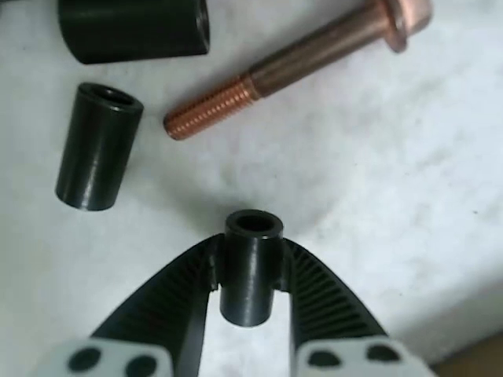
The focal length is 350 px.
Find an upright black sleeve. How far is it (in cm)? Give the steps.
Pixel: (251, 275)
Edges: (250, 327), (252, 210)
Size in the image = sqrt((252 - 250)^2 + (327 - 210)^2) = 117 px
True size ≈ 4.0 cm
Depth = focal length * true size / size in the image = 350 * 4.0 / 117 = 12.0 cm
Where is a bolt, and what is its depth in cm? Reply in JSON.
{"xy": [306, 66], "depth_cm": 10.3}
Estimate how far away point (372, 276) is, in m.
0.141
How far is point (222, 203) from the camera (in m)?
0.130
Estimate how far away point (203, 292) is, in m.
0.106
